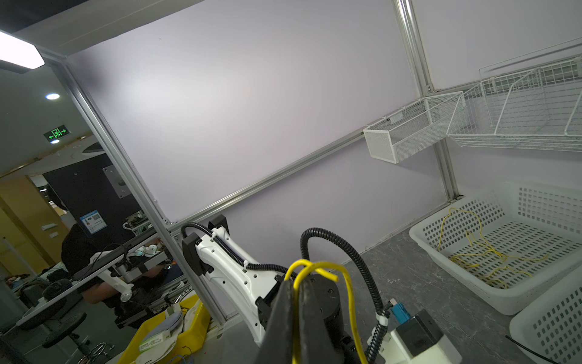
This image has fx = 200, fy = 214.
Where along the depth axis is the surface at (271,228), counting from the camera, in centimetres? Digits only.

75.2

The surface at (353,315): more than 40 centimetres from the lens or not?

no

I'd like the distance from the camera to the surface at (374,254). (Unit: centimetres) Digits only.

73.0

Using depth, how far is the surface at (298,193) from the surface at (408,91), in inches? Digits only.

21.3

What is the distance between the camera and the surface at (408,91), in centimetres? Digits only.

75.8

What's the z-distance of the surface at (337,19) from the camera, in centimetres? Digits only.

67.5

